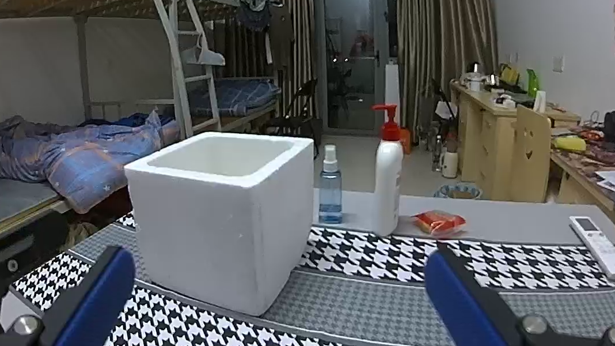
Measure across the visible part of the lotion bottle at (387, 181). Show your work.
Real size ≈ 19.8 cm
Endpoints: (387, 104), (387, 235)
Size in the image = 235 - 104 = 131 px
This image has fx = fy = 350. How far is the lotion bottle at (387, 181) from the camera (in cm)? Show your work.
Depth = focal length × real size / size in the image = 350 × 19.8 / 131 = 52.9 cm
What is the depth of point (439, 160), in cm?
293.6
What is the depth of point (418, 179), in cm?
274.3
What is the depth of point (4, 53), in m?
1.774
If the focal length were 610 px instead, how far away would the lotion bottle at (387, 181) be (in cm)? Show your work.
Depth = focal length × real size / size in the image = 610 × 19.8 / 131 = 92.2 cm
